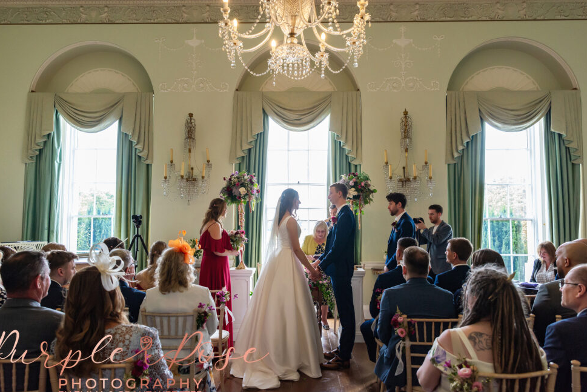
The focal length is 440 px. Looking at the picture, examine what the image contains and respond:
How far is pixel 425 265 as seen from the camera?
2864 millimetres

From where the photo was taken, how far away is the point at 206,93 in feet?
21.5

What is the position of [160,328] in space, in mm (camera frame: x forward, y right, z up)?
(2813, -848, -847)

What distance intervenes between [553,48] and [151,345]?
22.6 ft

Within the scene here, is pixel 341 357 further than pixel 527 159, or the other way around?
pixel 527 159

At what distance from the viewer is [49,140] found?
673cm

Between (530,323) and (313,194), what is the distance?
4.69 m

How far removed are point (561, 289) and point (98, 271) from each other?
7.50ft

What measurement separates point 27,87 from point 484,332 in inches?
279

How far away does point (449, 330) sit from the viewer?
1.86m

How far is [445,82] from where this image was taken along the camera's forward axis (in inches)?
255

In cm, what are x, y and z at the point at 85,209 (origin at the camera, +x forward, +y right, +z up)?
(707, -335, -22)

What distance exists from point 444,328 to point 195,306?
1.61 metres

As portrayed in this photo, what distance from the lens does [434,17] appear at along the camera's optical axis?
655cm

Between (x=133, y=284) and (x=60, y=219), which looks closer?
(x=133, y=284)

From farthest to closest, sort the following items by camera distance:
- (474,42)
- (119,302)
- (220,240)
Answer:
(474,42) → (220,240) → (119,302)

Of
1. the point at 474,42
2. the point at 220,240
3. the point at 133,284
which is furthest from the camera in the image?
the point at 474,42

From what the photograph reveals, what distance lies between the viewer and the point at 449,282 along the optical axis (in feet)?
10.8

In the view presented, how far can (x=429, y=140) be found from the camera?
643 cm

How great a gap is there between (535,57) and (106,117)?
6.59m

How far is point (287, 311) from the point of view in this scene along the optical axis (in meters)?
3.95

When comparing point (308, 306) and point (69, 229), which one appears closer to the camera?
point (308, 306)

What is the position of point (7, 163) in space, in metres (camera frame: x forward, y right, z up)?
(6.55, -4.26, 0.48)
